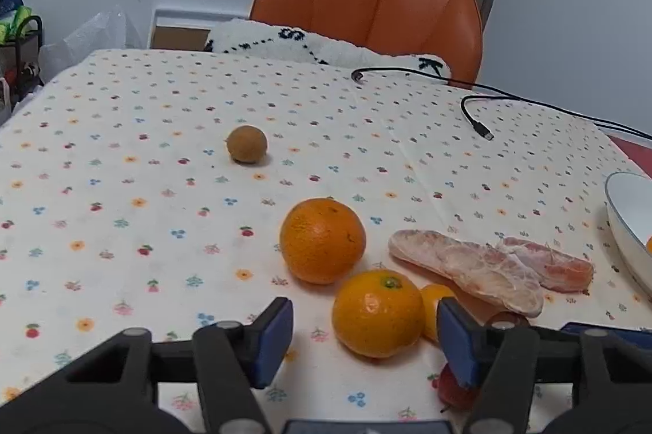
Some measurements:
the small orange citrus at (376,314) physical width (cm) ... 3.8
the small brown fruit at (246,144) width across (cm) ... 2.7
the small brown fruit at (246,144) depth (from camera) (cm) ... 27.0
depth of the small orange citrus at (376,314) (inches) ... 6.5
